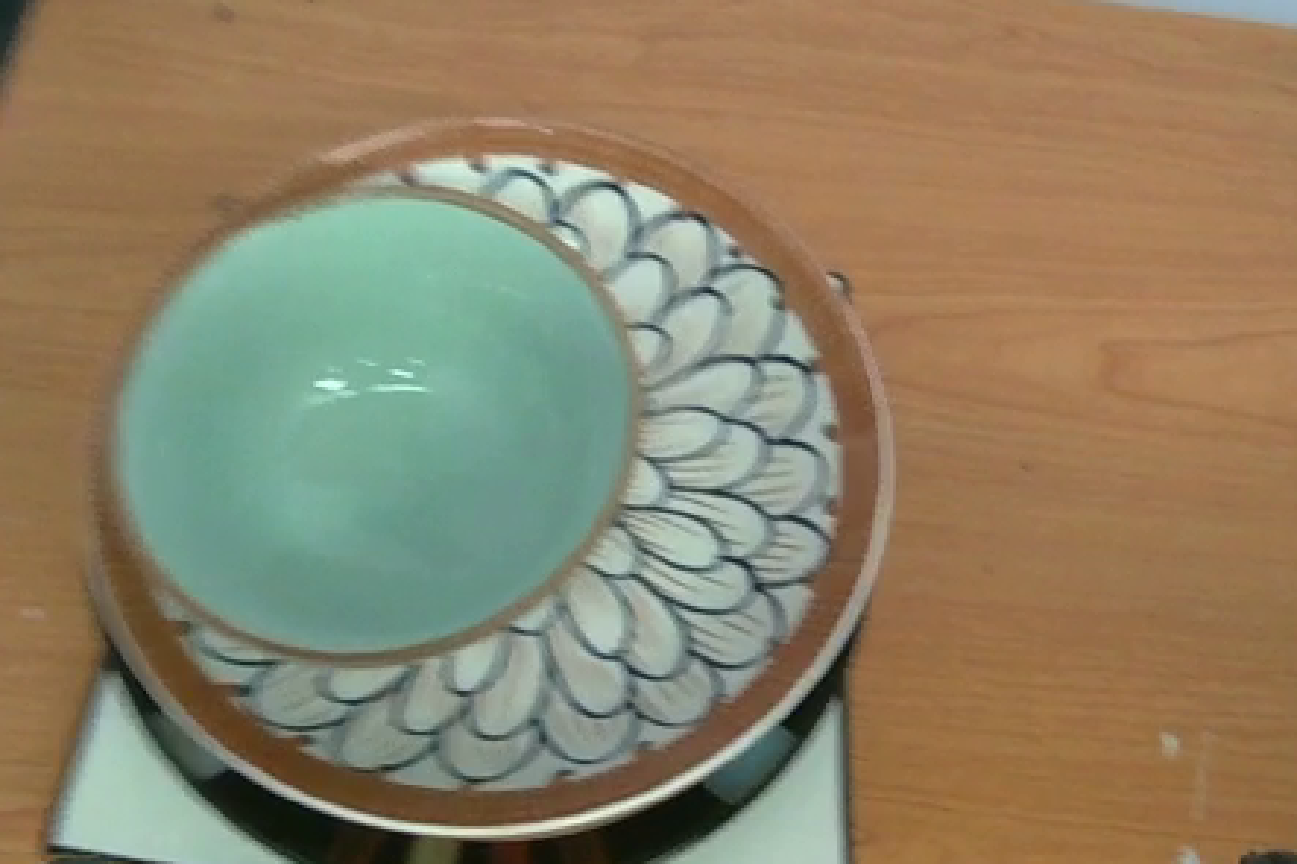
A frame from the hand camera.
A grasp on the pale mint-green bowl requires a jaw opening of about 4.6 inches.
